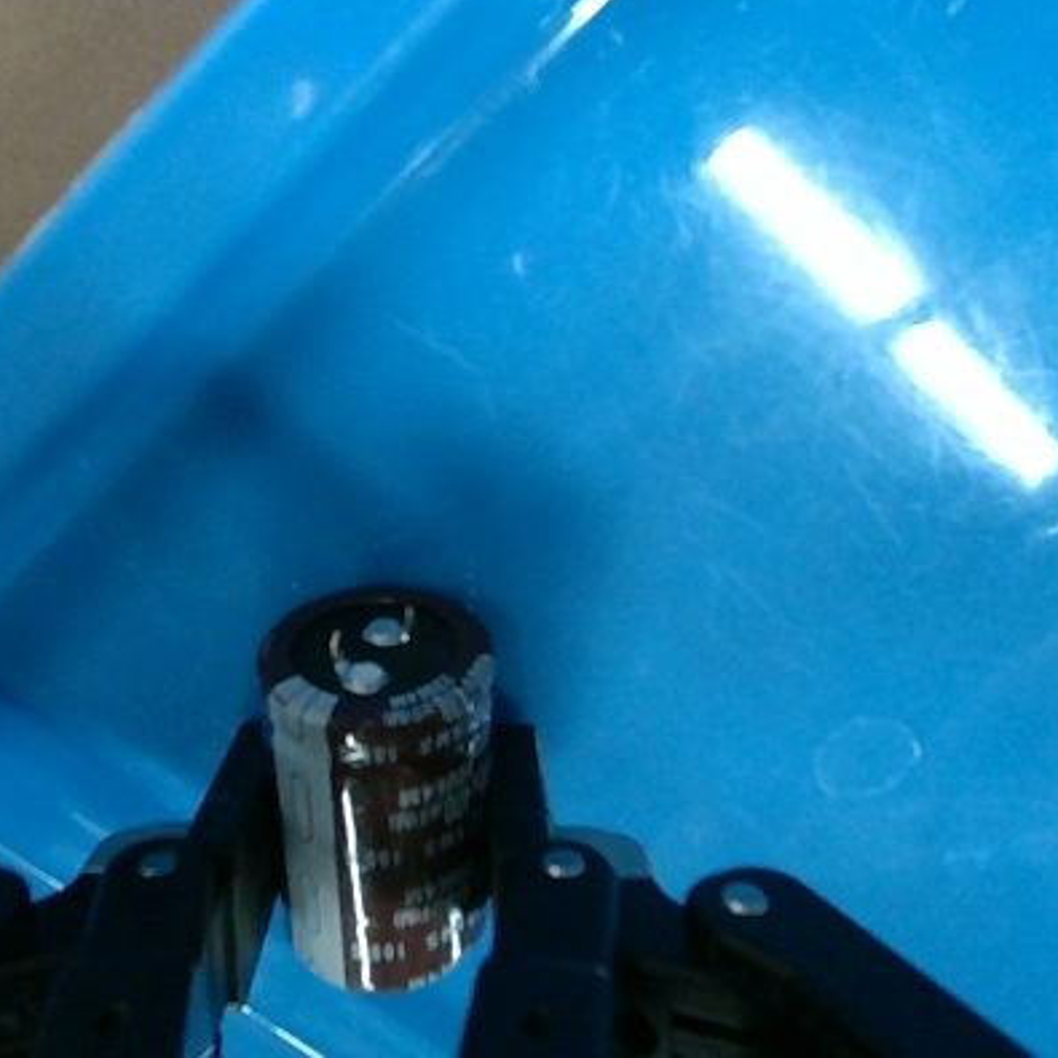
**how long is the capacitor at (379, 676)
Report lengths in meters.**
0.052 meters.

**Camera distance of the capacitor at (379, 676)? Report lengths in meters.**
0.131 meters.

**The capacitor at (379, 676) width? Report lengths in meters.**
0.027 meters.

